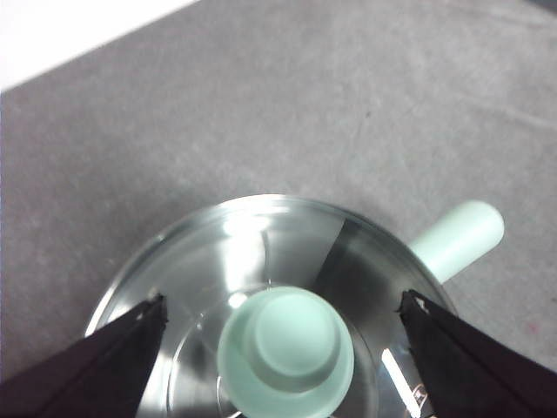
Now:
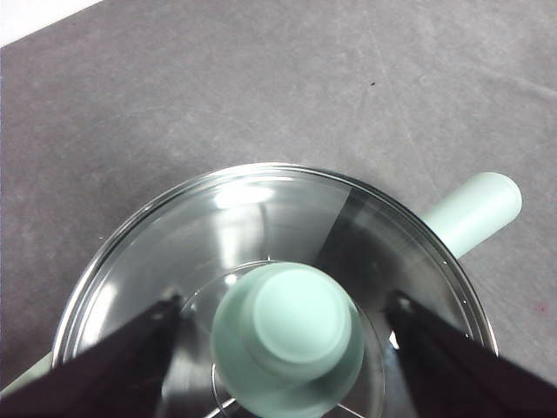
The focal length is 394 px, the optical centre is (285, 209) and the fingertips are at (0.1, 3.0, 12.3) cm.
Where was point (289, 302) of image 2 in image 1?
[287, 323]
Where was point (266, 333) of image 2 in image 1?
[267, 351]
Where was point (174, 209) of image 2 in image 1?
[184, 238]
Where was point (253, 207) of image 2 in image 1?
[256, 235]
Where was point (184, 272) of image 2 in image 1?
[191, 294]
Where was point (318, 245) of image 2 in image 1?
[315, 269]
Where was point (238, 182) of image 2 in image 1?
[242, 213]
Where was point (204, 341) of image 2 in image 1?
[209, 360]
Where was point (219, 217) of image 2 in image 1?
[225, 244]
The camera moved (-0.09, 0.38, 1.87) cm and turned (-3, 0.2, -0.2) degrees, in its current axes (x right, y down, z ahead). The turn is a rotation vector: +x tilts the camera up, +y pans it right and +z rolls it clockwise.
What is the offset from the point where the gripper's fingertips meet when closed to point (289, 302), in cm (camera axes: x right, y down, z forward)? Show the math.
Match in image 1: (287, 323)
Lens distortion: small
With the camera's turn undone = (287, 323) rotated by (3, -0.2, 0.2) degrees = (285, 301)
Parallax in x = 285 - 289 = -4 px, too small to triangulate
Estimated depth ~ 11.1 cm
Right of the camera = (x - centre x) * depth / focal length = (289 - 285) * 11.1 / 394 = 0.1 cm
Down from the camera = (y - centre y) * depth / focal length = (302 - 209) * 11.1 / 394 = 2.6 cm
From the fingertips = (right, down, depth) - fingertips = (0.1, 2.6, 11.1) - (0.1, 3.0, 12.3) = (0.0, -0.4, -1.2) cm
Would the fingertips close on that exact spot? yes
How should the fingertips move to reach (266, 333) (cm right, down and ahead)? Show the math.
Match in image 1: (267, 351)
Lens distortion: small
With the camera's turn undone = (267, 351) rotated by (3, -0.2, 0.2) degrees = (265, 328)
Parallax in y = 328 - 333 = -5 px, too small to triangulate
Estimated depth ~ 10.7 cm
Right of the camera = (x - centre x) * depth / focal length = (266 - 285) * 10.7 / 394 = -0.5 cm
Down from the camera = (y - centre y) * depth / focal length = (333 - 209) * 10.7 / 394 = 3.4 cm
From the fingertips = (right, down, depth) - fingertips = (-0.5, 3.4, 10.7) - (0.1, 3.0, 12.3) = (-0.6, 0.4, -1.6) cm
Would the fingertips close on that exact spot? yes
